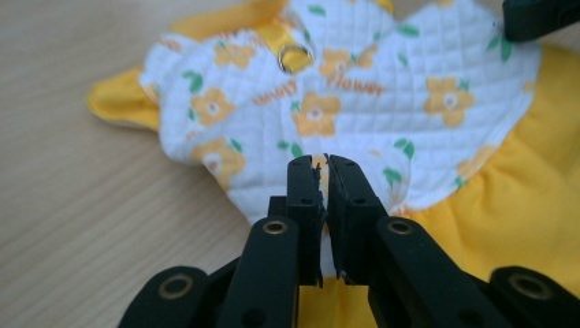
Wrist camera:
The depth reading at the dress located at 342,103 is one hundred seventy-one millimetres.
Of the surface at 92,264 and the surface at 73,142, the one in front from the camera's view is the surface at 92,264.
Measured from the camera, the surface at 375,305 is seventy-four millimetres away.
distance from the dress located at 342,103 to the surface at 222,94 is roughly seventy-four millimetres
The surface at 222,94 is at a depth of one hundred eighty-five millimetres.
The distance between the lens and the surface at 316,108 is one hundred seventy-two millimetres.
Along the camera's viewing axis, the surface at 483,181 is one hundred sixty-one millimetres out.
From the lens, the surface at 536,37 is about one hundred fifty-eight millimetres away.
